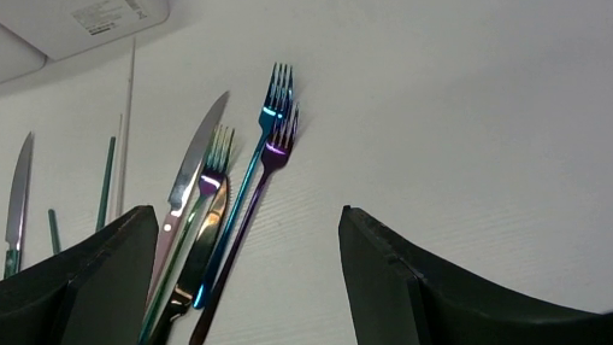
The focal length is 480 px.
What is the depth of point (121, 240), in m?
0.11
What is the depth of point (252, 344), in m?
0.35
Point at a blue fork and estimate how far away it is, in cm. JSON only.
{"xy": [277, 104], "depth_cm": 40.7}
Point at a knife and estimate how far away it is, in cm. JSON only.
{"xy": [21, 186], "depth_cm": 46.8}
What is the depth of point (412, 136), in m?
0.37
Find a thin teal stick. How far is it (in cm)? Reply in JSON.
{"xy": [111, 150], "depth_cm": 44.9}
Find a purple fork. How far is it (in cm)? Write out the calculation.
Position in the image: (280, 144)
Edges: (189, 341), (298, 106)
Size in pixels = sqrt((298 - 189)^2 + (341 - 106)^2) = 259 px
Physical size: about 20.8 cm
Depth = focal length * physical size / size in pixels = 480 * 20.8 / 259 = 38.5 cm
